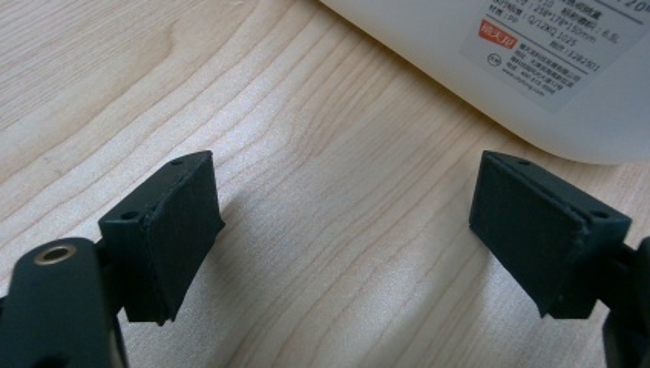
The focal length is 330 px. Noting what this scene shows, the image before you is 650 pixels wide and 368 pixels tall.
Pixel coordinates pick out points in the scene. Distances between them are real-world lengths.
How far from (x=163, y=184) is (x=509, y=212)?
8.4 cm

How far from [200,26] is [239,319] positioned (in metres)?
0.117

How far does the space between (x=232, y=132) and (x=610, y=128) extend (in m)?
0.113

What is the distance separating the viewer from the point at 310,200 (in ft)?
0.361

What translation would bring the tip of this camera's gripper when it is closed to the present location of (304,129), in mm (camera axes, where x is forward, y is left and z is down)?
(13, 12, -15)

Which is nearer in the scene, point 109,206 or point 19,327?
point 19,327

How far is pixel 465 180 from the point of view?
114 mm

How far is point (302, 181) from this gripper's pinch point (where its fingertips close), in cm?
1.4

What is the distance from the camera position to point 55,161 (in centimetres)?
11.4

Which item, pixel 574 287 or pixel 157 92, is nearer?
pixel 574 287

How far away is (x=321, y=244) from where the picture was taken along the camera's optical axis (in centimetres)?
10.4

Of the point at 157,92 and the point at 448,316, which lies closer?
the point at 448,316

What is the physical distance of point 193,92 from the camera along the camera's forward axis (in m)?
0.126

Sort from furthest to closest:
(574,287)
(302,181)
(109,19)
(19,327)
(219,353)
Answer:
(109,19)
(302,181)
(219,353)
(574,287)
(19,327)

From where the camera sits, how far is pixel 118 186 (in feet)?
0.364

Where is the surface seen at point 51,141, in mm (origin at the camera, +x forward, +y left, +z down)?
(117, 97, -15)

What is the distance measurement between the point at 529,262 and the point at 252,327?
0.075 m

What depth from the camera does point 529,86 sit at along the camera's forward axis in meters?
0.090

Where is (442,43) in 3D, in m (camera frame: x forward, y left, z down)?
(0.102, -0.036, -0.043)

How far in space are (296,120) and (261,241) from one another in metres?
0.046

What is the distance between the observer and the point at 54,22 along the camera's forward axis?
0.455ft

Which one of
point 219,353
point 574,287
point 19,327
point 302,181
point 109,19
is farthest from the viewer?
point 109,19

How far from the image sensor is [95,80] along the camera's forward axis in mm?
127

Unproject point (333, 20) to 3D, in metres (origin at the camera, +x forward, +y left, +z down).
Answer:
(0.142, -0.003, -0.070)

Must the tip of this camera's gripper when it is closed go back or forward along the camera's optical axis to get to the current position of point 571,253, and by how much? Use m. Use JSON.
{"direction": "back", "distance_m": 0.041}

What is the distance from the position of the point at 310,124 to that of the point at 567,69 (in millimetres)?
77

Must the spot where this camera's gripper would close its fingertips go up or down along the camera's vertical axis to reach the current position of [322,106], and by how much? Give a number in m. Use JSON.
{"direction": "up", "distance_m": 0.024}
